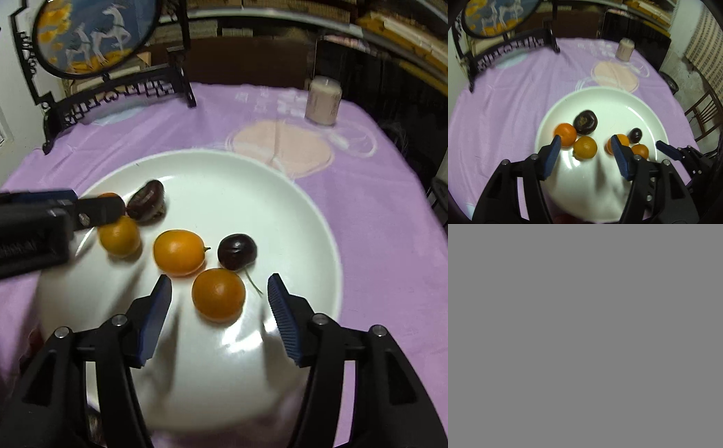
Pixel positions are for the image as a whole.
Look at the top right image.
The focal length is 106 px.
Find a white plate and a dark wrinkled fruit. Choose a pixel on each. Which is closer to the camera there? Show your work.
White plate: at (646, 110), depth ≈ 21.5 cm
Dark wrinkled fruit: at (585, 121), depth ≈ 17.0 cm
Comparison: 17.0 < 21.5
Closer to the camera: dark wrinkled fruit
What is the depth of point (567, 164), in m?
0.154
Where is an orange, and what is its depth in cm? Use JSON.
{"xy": [585, 147], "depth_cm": 14.4}
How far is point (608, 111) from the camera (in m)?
0.222
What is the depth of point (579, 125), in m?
0.170
